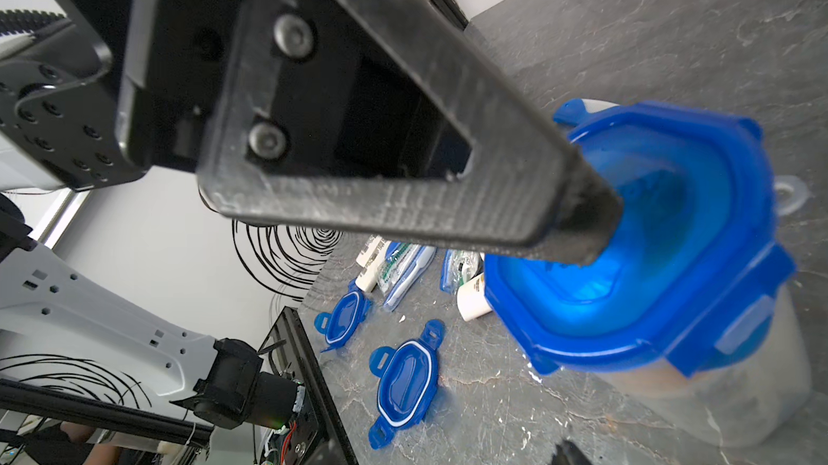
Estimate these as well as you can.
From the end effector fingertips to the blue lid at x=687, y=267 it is 7.5 centimeters.
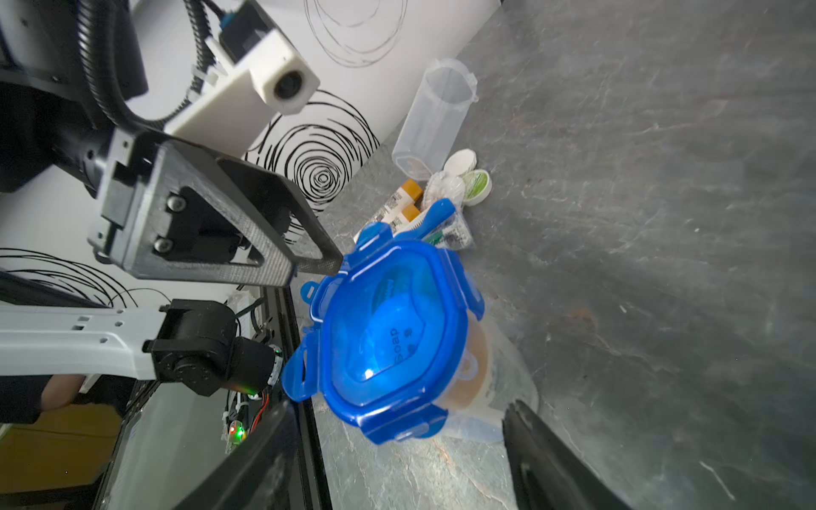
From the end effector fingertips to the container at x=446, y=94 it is 42.7 centimeters.
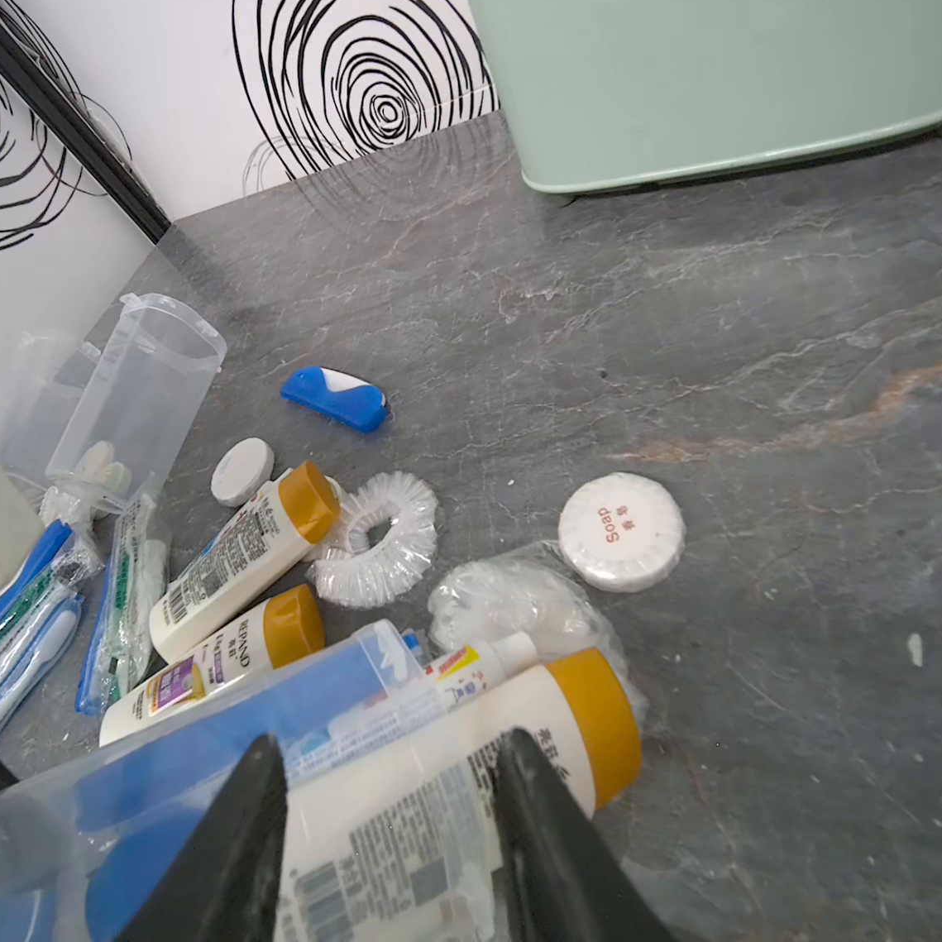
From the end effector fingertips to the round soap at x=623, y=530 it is 14.8 centimeters.
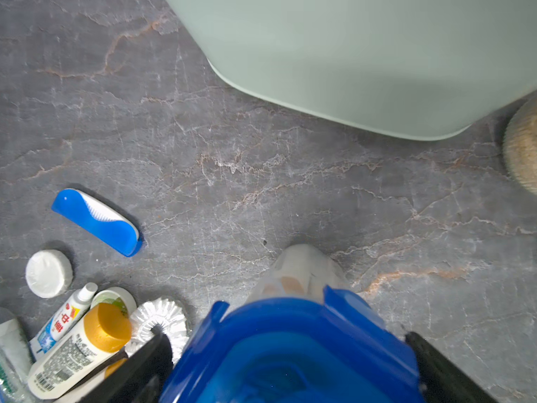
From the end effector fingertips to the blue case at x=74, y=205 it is 25.8 centimeters.
